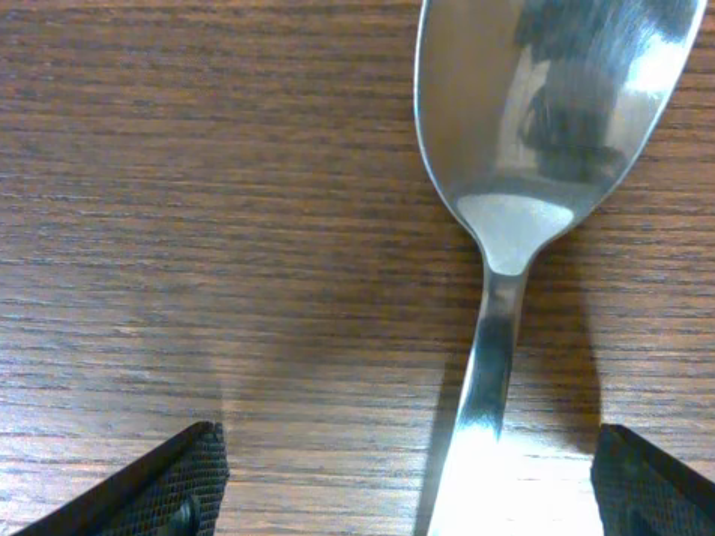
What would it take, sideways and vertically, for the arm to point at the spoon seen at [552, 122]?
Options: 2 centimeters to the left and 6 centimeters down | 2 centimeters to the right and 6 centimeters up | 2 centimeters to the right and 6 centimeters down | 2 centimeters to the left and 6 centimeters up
2 centimeters to the right and 6 centimeters up
